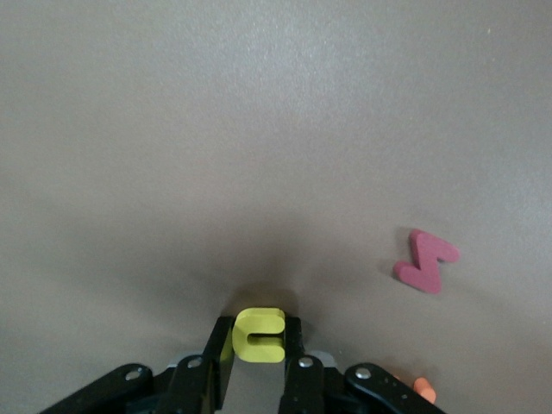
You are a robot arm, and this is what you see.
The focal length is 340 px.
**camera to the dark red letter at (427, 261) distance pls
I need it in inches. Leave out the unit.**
5.7

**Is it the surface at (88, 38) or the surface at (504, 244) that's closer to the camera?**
surface at (88, 38)

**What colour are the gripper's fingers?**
The gripper's fingers are black.

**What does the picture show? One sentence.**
A robot gripper holds a letter-like piece over a plain greyish surface, with another letter-like piece lying to the right and a small object partly hidden near the bottom edge.

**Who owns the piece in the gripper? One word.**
Unknown

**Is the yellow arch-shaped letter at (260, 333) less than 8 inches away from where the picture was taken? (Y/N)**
Y

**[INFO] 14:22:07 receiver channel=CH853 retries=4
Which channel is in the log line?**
The channel in the log line is CH853.

